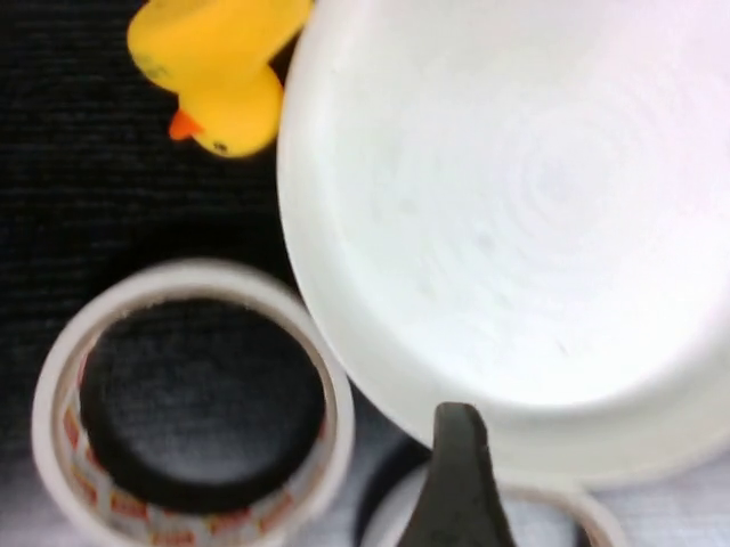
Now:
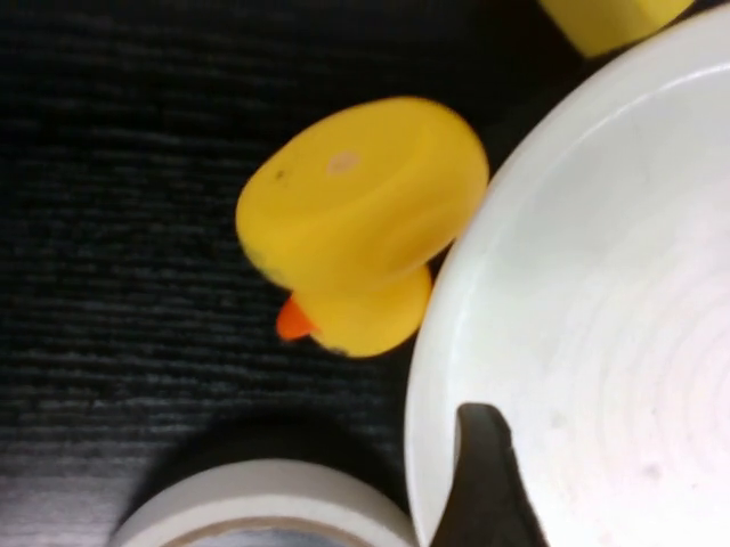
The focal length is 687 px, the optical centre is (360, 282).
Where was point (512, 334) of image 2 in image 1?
[359, 140]
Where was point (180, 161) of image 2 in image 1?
[77, 25]
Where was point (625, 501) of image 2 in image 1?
[467, 266]
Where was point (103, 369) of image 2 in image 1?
[39, 200]
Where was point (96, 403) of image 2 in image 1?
[38, 228]
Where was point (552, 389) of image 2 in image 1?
[397, 181]
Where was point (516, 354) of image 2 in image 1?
[364, 156]
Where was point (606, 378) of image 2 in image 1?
[438, 169]
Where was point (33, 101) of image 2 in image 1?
out of view
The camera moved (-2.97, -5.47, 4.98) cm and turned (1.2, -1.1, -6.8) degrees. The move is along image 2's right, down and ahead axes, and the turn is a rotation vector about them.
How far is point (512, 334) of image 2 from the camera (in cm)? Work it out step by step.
In image 1: (359, 140)
Lens distortion: small
Without the rotation = (359, 140) rotated by (-1.2, 1.1, 6.8) degrees = (388, 157)
Shift in y = 157 − 334 = -177 px
Pixels from centre = 157 − 282 = -125 px
Depth = (focal length × move down − pixels from centre × move ahead) ÷ shift = (687 × (-5.47) − (-125) × 4.98) ÷ (-177) = (-3757.89 − (-622.5)) ÷ (-177) = -3135.39 ÷ (-177) = 17.7 cm
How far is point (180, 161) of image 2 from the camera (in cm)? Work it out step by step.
In image 1: (77, 25)
Lens distortion: small
Without the rotation = (77, 25) rotated by (-1.2, 1.1, 6.8) degrees = (125, 13)
Shift in y = 13 − 161 = -148 px
Pixels from centre = 13 − 282 = -269 px
Depth = (focal length × move down − pixels from centre × move ahead) ÷ shift = (687 × (-5.47) − (-269) × 4.98) ÷ (-148) = (-3757.89 − (-1339.62)) ÷ (-148) = -2418.27 ÷ (-148) = 16.3 cm
